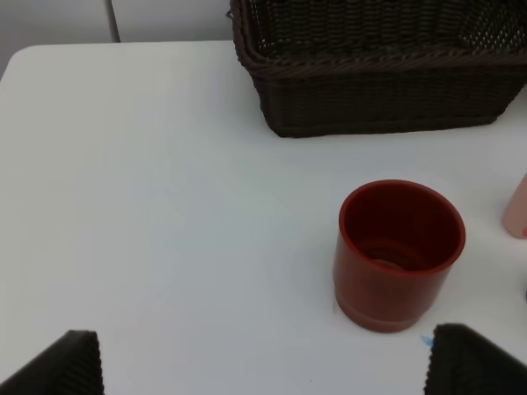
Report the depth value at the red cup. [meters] 0.440 m
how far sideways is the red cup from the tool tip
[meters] right 0.122 m
